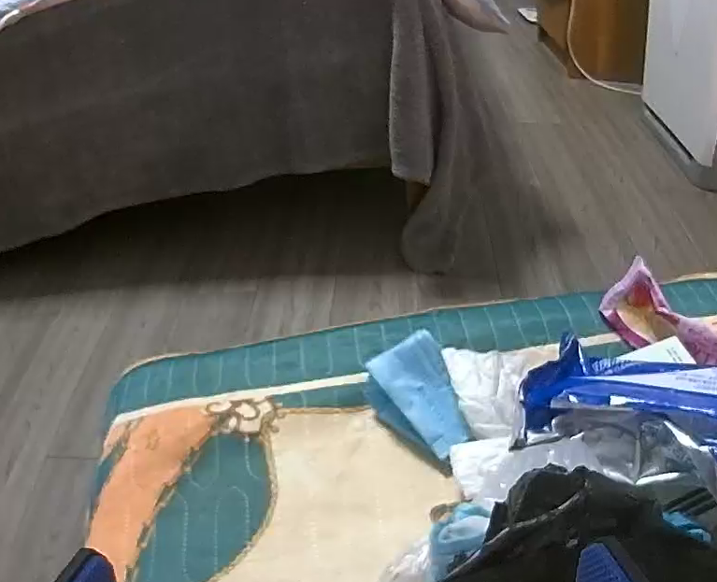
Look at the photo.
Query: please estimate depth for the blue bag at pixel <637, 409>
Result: 25.9 centimeters
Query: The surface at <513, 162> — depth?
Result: 111.3 centimeters
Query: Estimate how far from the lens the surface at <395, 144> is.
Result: 73.0 centimeters
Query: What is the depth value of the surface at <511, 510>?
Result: 20.0 centimeters
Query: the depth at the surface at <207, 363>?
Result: 39.6 centimeters
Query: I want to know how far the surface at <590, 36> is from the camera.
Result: 144.7 centimeters
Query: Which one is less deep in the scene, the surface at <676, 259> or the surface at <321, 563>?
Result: The surface at <321, 563>
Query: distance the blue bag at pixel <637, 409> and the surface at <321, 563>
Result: 18.5 centimeters
